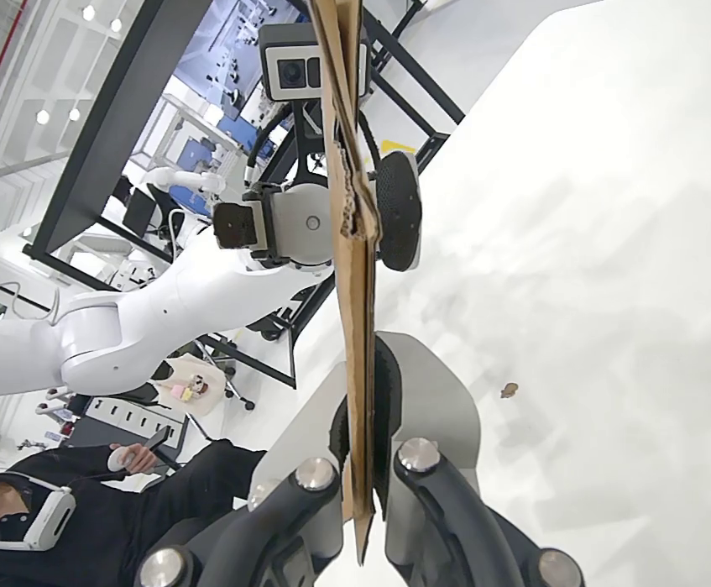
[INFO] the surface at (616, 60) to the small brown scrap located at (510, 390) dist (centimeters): 33.8
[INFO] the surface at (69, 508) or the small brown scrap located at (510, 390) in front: small brown scrap located at (510, 390)
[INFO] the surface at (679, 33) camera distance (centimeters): 33.2
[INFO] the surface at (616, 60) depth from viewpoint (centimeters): 38.4
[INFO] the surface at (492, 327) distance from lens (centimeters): 32.3
